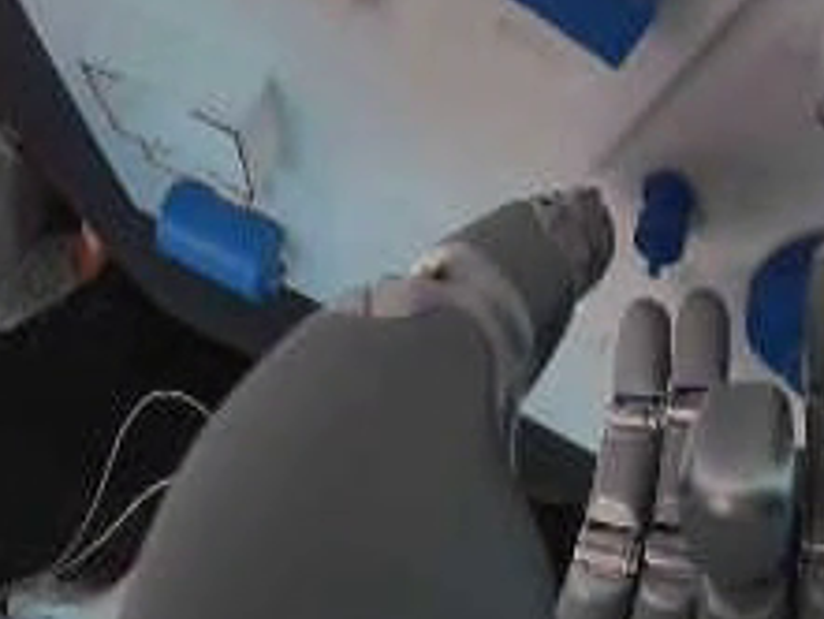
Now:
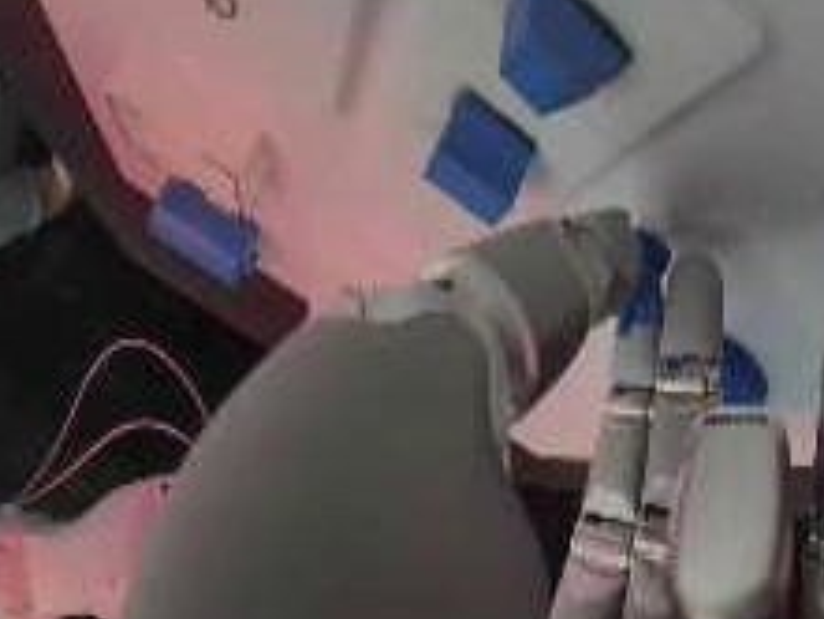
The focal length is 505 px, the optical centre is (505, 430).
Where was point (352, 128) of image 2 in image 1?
[382, 24]
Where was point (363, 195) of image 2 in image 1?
[401, 135]
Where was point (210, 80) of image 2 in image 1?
[198, 5]
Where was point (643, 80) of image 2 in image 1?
out of view
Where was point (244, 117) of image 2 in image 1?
[244, 54]
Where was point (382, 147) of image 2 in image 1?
[425, 40]
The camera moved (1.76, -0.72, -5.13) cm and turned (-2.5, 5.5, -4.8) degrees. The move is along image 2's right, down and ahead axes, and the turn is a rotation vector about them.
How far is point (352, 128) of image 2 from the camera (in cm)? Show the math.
Match in image 1: (382, 24)
Lens distortion: too large to triangulate
Depth: about 15.2 cm
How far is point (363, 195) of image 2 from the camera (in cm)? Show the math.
Match in image 1: (401, 135)
Lens distortion: too large to triangulate
Depth: about 18.9 cm
